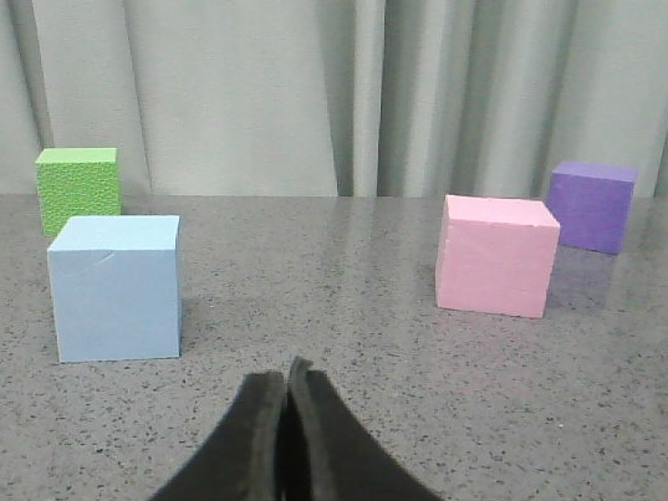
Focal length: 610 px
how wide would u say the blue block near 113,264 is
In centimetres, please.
6.1cm

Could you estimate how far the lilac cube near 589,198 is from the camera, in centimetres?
48.7cm

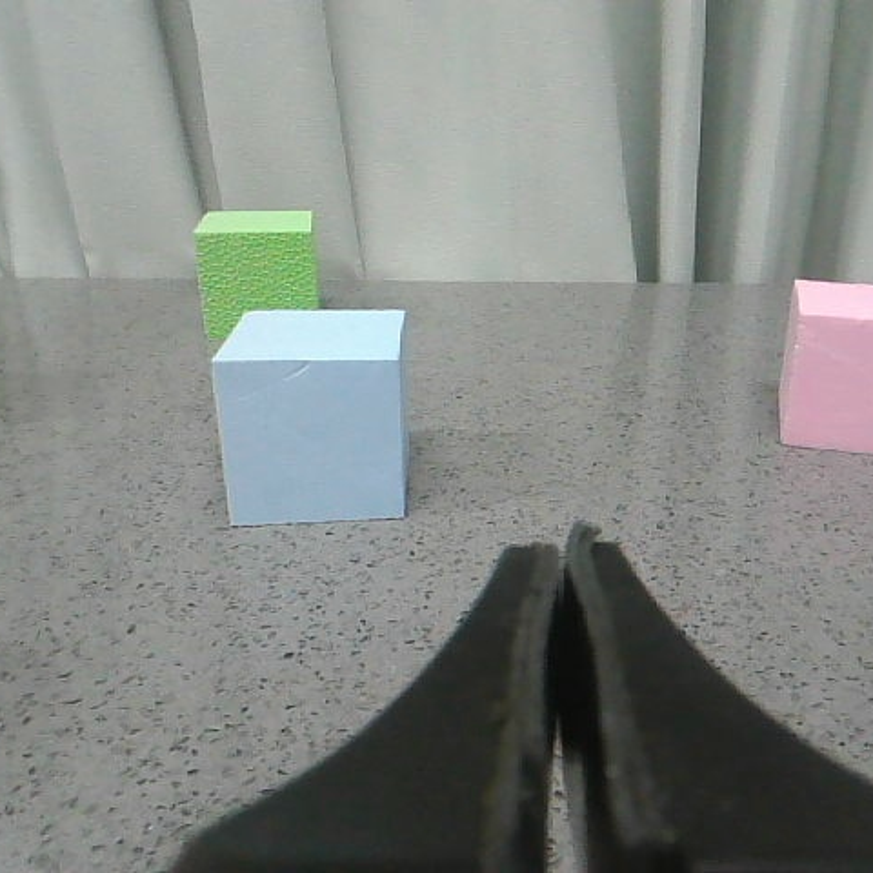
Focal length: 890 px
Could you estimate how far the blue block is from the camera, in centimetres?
29.6cm

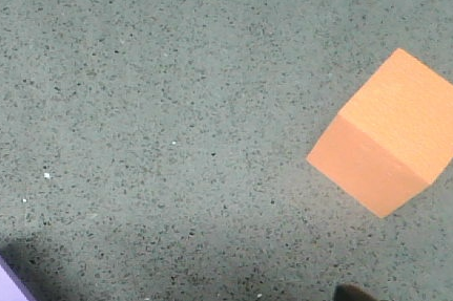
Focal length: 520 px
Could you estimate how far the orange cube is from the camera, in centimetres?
27.6cm

